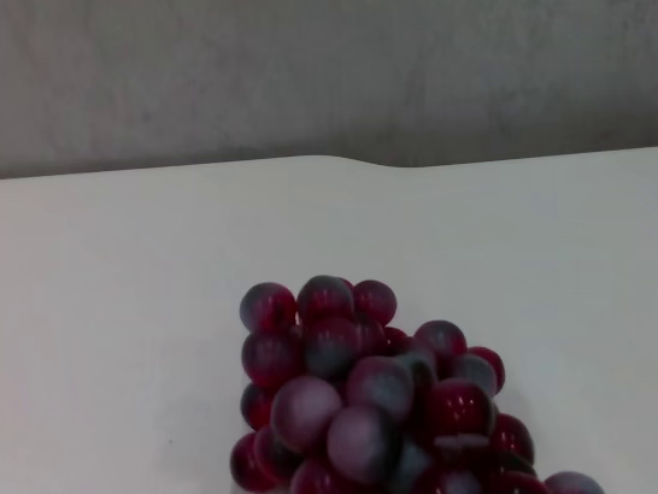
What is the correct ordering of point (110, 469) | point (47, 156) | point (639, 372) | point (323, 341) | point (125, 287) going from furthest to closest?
1. point (47, 156)
2. point (125, 287)
3. point (639, 372)
4. point (110, 469)
5. point (323, 341)

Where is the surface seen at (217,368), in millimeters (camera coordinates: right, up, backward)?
(-43, -47, -284)

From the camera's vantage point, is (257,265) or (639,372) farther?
(257,265)

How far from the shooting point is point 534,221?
362 millimetres

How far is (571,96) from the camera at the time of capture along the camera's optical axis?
0.429 meters

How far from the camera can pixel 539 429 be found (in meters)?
0.257

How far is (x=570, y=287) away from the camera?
32.0 centimetres

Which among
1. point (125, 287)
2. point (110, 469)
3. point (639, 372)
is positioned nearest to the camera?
point (110, 469)

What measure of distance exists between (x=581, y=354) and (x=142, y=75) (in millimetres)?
255

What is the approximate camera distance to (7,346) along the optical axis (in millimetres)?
297

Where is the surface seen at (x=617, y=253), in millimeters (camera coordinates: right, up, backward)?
(132, -3, -339)

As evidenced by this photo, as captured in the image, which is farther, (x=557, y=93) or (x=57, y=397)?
(x=557, y=93)

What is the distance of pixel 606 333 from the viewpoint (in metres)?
0.296

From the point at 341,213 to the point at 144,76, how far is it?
12.8 cm

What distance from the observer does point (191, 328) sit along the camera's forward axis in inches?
11.95

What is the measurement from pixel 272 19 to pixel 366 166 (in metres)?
0.093

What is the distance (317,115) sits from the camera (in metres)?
0.414

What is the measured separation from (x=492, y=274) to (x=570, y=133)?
158 mm

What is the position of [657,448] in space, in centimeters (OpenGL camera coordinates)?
(11.0, -6.8, -25.0)

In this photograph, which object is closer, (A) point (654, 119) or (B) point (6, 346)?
(B) point (6, 346)

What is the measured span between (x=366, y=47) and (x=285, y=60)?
44mm

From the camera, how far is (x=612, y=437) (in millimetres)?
254

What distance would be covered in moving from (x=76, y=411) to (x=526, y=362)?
0.169 metres
